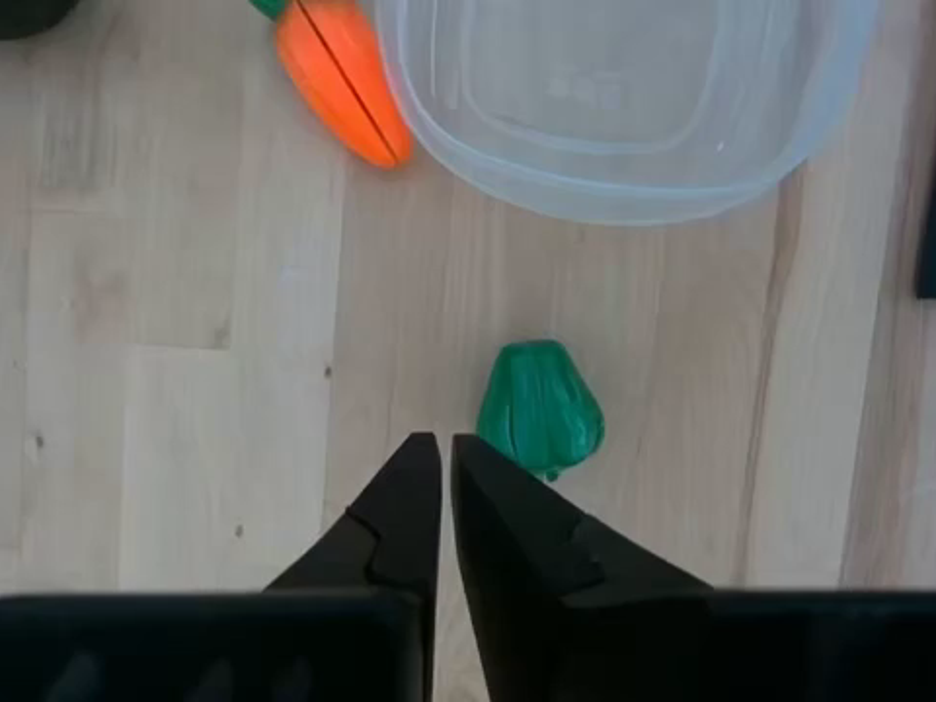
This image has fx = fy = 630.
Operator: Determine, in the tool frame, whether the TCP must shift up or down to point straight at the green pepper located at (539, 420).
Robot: Down.
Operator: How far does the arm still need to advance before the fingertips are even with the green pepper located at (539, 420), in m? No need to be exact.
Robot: ~0.13m.
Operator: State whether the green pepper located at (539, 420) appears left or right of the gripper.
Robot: Right.
